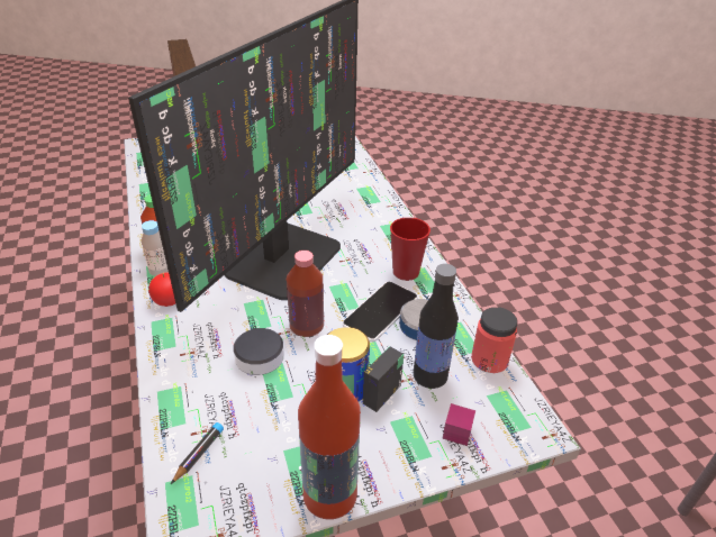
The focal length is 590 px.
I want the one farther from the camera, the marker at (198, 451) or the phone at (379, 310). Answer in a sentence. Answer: It would be the phone.
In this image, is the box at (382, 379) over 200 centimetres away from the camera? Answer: No
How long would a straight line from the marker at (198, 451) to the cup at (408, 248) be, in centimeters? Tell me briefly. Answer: Best guess: 52.6 centimetres.
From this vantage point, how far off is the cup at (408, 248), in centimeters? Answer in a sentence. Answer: I'd say 113.3 centimetres.
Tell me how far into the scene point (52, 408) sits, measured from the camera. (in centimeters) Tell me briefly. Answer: 167.5 centimetres or so.
